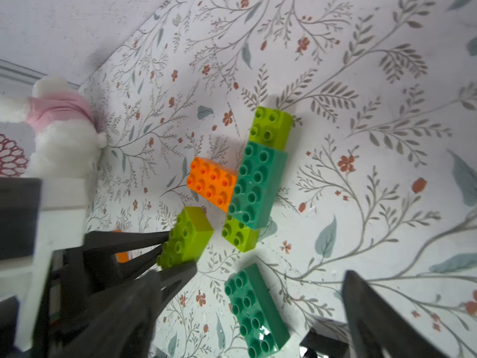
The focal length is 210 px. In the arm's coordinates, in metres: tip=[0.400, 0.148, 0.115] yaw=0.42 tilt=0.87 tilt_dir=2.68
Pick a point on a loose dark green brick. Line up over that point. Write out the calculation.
Loose dark green brick: pixel (256, 312)
Spot straight below the gripper: (328, 246)
Offset right in the picture ~ -0.062 m
Offset up in the picture ~ -0.058 m
Picture right, in the arm's axes = (cos(yaw), sin(yaw)) = (cos(0.42), sin(0.42)) = (0.913, 0.408)
Picture up, in the arm's axes = (-sin(yaw), cos(yaw)) = (-0.408, 0.913)
Move = offset right * picture right + offset up * picture up = -0.062 * (0.913, 0.408) + (-0.058) * (-0.408, 0.913) = (-0.033, -0.078) m
Goal = tip + move = (0.400, 0.148) + (-0.033, -0.078) = (0.367, 0.070) m
Distance to move = sqrt((-0.033)**2 + (-0.078)**2) = 0.085 m
Lined up to begin with (within 0.02 m)? 0.085 >= 0.02, so no
